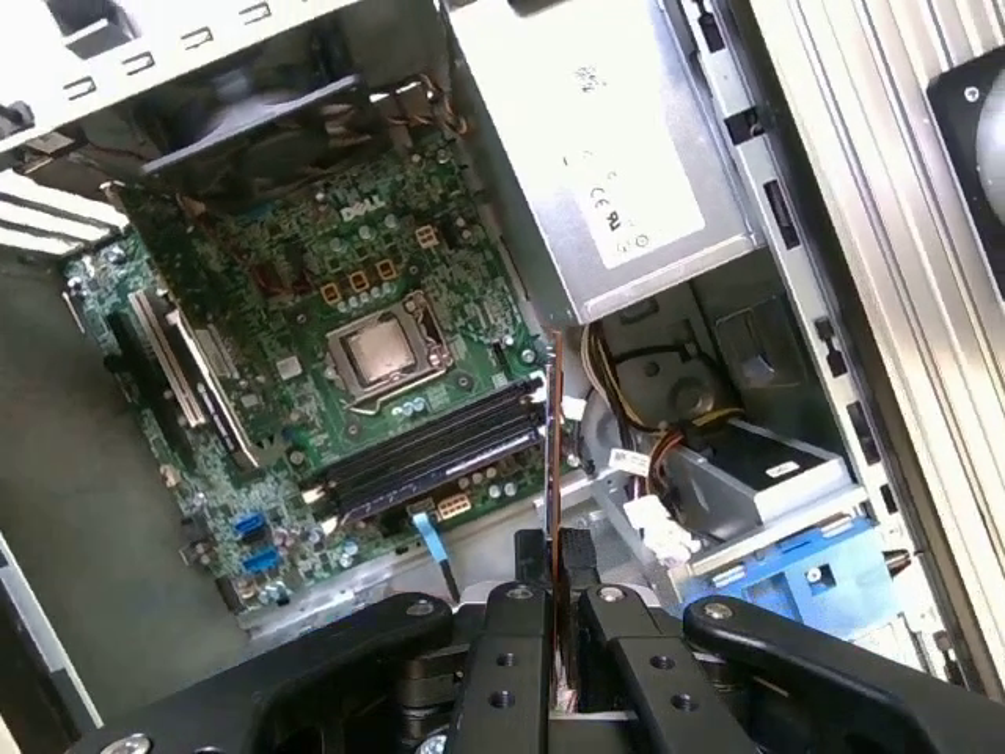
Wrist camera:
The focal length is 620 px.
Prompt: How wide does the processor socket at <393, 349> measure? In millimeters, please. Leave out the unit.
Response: 67

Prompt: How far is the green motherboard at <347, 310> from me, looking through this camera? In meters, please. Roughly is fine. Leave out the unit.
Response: 0.38

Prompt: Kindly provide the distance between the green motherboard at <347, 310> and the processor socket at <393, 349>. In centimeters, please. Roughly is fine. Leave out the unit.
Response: 4

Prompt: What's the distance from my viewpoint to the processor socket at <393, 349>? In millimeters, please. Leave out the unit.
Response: 379

